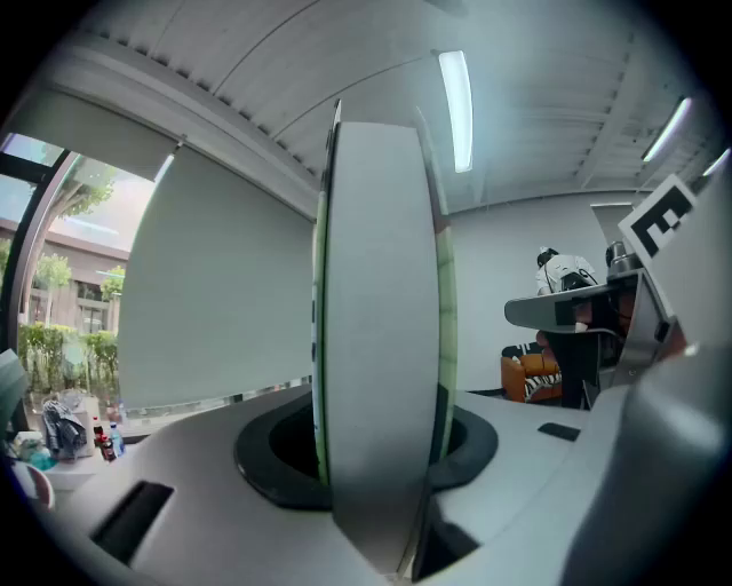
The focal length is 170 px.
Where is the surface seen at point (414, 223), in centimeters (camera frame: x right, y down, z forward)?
(1.8, -2.7, 6.1)

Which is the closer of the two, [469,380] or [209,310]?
[209,310]

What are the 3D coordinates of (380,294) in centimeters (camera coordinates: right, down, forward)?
(0.5, 0.0, 5.9)

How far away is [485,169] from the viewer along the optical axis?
156.1 centimetres

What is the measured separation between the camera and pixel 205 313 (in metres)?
0.929

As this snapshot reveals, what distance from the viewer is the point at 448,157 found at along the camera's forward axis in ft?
5.108

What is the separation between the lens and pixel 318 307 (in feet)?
0.200

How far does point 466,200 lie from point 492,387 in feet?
8.865

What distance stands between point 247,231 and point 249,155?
74.2 centimetres

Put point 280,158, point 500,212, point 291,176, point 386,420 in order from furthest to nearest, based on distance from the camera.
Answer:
point 500,212, point 291,176, point 280,158, point 386,420

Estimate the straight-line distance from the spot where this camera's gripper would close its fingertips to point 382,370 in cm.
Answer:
5.9

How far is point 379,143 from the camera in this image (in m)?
0.066

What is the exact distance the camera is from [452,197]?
2229 millimetres

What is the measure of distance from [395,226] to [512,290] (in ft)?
8.790

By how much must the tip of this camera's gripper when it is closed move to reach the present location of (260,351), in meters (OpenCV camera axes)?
(-0.879, 0.417, 1.149)

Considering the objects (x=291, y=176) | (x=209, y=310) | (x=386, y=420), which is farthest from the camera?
(x=291, y=176)

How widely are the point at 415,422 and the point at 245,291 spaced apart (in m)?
1.546

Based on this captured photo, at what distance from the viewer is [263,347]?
1.296m

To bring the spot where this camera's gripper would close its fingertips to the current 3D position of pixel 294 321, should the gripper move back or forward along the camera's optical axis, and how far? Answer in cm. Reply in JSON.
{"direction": "forward", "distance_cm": 154.3}

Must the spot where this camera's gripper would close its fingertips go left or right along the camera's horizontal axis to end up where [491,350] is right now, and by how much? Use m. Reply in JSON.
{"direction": "right", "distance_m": 1.673}

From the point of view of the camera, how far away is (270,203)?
154.3cm

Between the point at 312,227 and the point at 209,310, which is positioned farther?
the point at 312,227

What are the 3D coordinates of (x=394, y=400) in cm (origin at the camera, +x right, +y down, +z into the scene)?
(1.0, 3.8, 5.6)

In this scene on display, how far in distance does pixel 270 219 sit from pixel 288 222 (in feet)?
0.807

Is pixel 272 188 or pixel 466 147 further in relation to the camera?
pixel 272 188

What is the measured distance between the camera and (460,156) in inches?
47.54

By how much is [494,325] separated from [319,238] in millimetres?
2617
